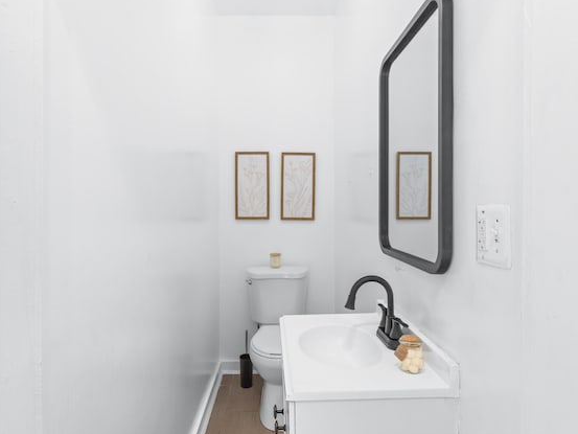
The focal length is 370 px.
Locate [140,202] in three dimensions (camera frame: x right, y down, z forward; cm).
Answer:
(-44, -4, 108)

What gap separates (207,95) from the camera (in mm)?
2103

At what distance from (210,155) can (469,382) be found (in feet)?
5.80

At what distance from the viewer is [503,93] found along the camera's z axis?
736 millimetres

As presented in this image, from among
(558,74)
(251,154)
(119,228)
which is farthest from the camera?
(251,154)

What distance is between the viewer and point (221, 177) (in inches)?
97.6

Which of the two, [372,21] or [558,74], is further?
[372,21]

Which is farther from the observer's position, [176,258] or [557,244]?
[176,258]

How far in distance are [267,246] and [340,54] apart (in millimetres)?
1306

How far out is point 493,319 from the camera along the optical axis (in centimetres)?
78

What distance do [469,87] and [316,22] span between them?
1.92 meters

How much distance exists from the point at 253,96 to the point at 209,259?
3.73ft

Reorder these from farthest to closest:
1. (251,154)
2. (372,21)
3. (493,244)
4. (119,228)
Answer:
(251,154) > (372,21) > (119,228) > (493,244)

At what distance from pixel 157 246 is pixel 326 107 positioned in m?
1.67

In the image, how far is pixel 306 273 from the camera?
2339 mm

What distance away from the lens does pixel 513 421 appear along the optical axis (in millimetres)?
718

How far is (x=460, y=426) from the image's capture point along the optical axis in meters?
0.91

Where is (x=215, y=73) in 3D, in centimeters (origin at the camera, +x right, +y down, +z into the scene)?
(-47, -92, 236)

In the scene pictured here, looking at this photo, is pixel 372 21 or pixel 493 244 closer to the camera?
pixel 493 244

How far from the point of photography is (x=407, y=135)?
1.21 m

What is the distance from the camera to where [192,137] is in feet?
5.71

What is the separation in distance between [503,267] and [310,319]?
831 millimetres

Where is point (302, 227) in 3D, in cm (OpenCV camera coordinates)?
(9, 7, 251)
